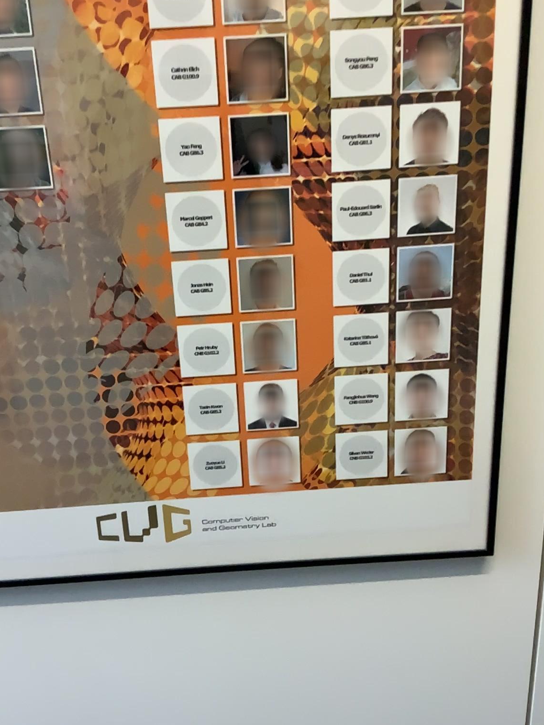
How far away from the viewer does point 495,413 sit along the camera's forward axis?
3.68 feet

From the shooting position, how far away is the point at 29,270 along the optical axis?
99cm

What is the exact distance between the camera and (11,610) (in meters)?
1.19

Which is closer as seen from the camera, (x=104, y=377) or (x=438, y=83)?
(x=438, y=83)

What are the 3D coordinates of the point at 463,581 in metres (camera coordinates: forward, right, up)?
(1.22, 0.30, -0.35)

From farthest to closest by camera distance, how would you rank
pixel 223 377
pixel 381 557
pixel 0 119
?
pixel 381 557 → pixel 223 377 → pixel 0 119

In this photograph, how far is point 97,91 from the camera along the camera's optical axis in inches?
36.0

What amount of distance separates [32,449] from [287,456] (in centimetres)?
36

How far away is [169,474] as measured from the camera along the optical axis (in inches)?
43.3

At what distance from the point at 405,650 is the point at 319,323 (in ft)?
1.93

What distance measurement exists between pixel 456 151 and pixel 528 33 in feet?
0.54

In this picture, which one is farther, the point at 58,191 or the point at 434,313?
the point at 434,313

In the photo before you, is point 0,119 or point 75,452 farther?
point 75,452

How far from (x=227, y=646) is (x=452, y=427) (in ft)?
1.67

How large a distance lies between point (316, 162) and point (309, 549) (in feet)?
1.88

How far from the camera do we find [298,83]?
929 millimetres

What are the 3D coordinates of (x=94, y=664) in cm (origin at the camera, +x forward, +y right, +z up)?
(123, -29, -49)

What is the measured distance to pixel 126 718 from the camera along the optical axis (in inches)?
50.3

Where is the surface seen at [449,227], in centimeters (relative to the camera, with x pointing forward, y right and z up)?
(101, 23, 18)

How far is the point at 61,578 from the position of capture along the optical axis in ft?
3.82

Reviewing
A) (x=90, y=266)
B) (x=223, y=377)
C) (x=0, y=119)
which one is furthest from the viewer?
(x=223, y=377)

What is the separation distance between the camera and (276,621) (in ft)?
4.03

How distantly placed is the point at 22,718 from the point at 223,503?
20.7 inches
